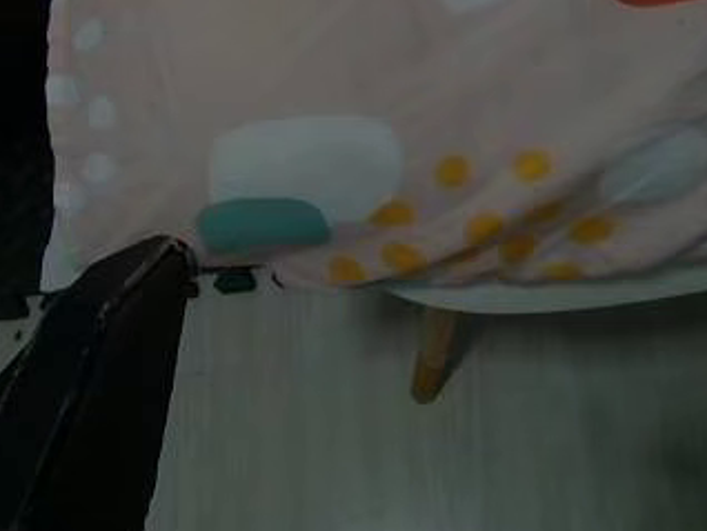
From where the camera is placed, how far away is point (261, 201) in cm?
34.7

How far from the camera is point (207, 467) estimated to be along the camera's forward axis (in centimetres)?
82.8

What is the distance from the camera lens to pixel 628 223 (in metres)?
0.35

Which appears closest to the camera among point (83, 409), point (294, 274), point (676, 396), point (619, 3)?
point (83, 409)

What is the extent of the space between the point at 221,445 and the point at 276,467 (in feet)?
0.18

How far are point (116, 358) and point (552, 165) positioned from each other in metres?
0.26

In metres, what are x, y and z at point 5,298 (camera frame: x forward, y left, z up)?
(0.908, 0.339, -0.031)

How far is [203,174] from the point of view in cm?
34.9

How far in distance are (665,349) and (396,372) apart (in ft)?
0.77

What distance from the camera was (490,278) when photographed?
38.6cm

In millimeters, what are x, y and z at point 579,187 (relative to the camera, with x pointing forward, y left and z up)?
(328, -83, 29)

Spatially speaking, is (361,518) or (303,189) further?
(361,518)

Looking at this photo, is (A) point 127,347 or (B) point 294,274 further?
(B) point 294,274

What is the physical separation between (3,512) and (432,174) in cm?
26.9

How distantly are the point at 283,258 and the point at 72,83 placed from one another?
0.11 meters

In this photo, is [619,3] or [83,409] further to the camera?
[619,3]

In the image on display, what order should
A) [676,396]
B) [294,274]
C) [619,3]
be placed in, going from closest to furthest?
1. [619,3]
2. [294,274]
3. [676,396]

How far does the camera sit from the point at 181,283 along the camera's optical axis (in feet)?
0.36

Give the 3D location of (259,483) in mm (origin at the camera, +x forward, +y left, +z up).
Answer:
(813, 81, -187)

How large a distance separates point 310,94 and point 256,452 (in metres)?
0.55

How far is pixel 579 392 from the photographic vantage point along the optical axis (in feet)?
2.57

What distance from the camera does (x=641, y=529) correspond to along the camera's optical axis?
0.73 m

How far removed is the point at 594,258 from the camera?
36.2 centimetres
